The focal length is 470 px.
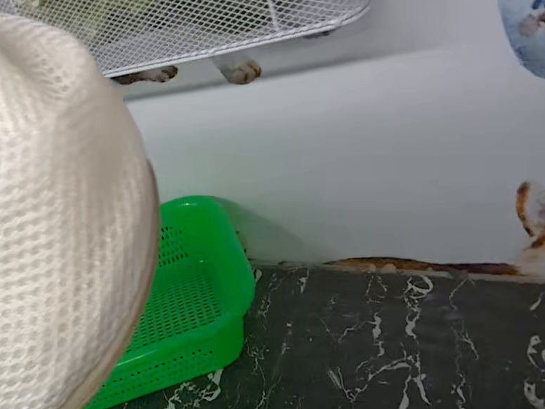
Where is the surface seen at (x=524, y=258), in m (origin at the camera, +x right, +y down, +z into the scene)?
(0.273, 0.057, 0.636)

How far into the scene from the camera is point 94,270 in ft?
0.52

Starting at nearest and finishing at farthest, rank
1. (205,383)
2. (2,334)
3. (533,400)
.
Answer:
(2,334) → (533,400) → (205,383)

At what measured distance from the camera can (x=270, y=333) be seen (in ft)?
2.01

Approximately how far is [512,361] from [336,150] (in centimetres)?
26.6

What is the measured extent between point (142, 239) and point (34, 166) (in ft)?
0.16

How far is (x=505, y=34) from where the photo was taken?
510 mm

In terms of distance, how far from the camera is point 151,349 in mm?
503

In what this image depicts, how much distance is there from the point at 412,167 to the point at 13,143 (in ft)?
1.71

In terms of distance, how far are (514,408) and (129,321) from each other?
43.5 centimetres

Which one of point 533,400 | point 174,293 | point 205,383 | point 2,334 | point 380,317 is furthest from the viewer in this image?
point 174,293

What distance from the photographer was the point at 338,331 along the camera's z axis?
1.950 ft

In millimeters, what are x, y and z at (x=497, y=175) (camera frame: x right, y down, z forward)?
(228, -29, 589)

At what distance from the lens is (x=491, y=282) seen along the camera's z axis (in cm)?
61.6

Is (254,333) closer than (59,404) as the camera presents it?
No

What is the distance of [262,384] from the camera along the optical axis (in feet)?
1.82

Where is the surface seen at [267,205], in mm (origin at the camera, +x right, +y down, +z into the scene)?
(-14, 2, 692)

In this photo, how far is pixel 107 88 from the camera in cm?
18.1

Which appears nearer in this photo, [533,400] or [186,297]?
[533,400]

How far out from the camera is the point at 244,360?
58.4cm

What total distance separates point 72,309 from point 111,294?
0.050 ft

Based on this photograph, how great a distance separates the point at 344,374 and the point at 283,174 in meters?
0.24

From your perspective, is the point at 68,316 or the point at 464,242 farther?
the point at 464,242
